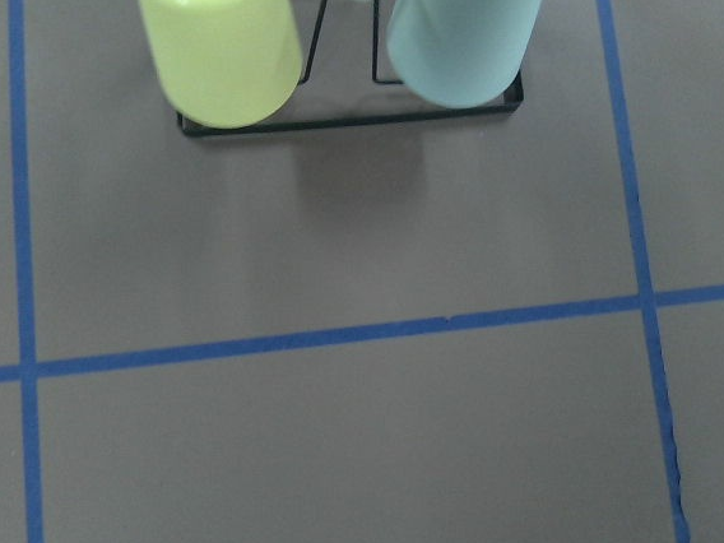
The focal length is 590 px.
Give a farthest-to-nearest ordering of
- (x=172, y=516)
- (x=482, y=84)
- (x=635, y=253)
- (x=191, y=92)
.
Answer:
(x=635, y=253), (x=172, y=516), (x=482, y=84), (x=191, y=92)

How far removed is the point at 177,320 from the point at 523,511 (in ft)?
0.836

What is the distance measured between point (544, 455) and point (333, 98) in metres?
0.275

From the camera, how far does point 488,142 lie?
0.403 m

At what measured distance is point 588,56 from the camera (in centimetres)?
41.2

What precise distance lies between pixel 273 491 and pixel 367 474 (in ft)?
0.199

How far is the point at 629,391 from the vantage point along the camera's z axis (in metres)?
0.391

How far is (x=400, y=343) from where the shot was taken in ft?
1.276

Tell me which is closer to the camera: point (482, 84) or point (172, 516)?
point (482, 84)

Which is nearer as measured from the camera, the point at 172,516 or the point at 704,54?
the point at 172,516

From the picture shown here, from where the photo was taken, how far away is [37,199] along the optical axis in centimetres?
38.9

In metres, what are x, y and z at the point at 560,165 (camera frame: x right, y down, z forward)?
(0.136, -0.073, 0.404)

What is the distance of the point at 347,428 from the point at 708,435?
0.239 m

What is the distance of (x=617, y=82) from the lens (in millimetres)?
411

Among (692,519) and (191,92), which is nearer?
(191,92)

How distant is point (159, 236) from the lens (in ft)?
1.279

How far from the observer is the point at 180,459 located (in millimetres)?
377

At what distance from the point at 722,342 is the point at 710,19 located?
0.751 ft

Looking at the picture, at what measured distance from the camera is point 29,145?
15.43 inches

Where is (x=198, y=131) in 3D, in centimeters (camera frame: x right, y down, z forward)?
(-10.9, -9.3, 39.3)

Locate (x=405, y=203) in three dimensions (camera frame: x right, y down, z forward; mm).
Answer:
(30, -46, 398)

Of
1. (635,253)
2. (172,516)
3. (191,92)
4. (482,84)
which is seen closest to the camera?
(191,92)

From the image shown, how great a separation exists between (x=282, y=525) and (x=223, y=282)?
159mm
